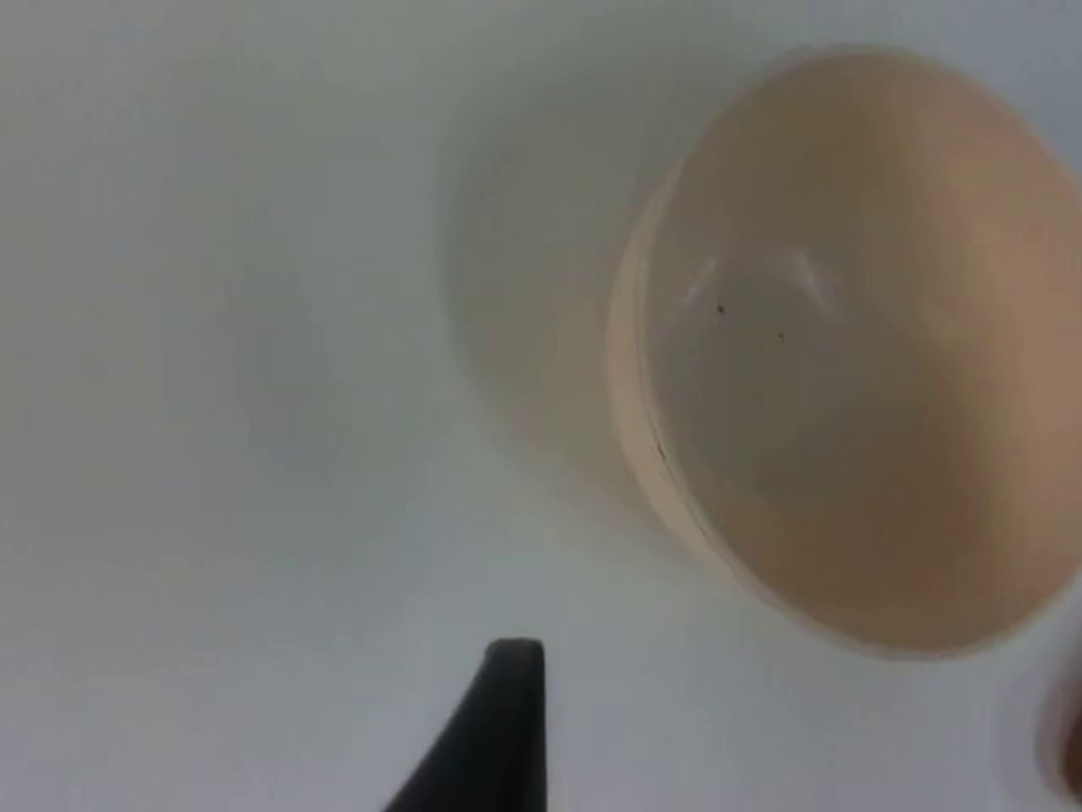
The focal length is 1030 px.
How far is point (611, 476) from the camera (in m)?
0.289
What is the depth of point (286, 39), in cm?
27.3
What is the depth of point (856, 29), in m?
0.344
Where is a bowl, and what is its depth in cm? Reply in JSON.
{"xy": [846, 339], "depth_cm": 31.9}
